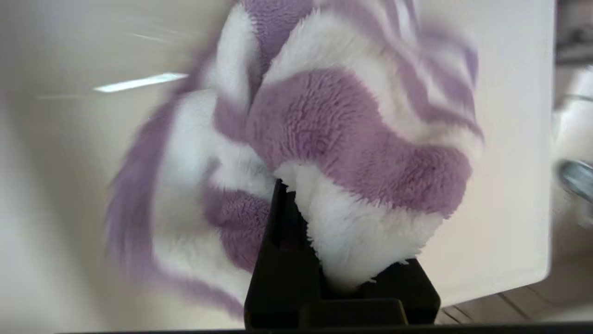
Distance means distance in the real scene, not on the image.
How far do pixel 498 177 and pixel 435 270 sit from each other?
0.100m

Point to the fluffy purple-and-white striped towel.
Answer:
(343, 139)

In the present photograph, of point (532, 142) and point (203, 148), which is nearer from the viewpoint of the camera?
point (203, 148)

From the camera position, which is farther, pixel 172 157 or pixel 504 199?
pixel 504 199

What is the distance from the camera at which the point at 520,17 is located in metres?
0.224

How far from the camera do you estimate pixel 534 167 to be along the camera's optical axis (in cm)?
25.6

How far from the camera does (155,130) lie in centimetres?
19.6

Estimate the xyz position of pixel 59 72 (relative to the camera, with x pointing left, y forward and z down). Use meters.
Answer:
(0.155, 0.191, -0.063)

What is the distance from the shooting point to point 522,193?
0.261m

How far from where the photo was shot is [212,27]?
7.57 inches

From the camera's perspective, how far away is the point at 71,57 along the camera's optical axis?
19.1 cm

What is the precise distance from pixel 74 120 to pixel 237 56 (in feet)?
0.413

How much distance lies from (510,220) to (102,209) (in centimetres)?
33.7

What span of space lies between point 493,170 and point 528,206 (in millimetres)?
53

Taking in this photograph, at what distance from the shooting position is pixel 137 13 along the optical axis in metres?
0.192

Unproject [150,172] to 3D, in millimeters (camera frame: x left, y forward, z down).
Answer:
(95, 192, 2)

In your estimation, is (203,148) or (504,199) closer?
(203,148)

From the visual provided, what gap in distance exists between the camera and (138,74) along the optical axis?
19.7 centimetres
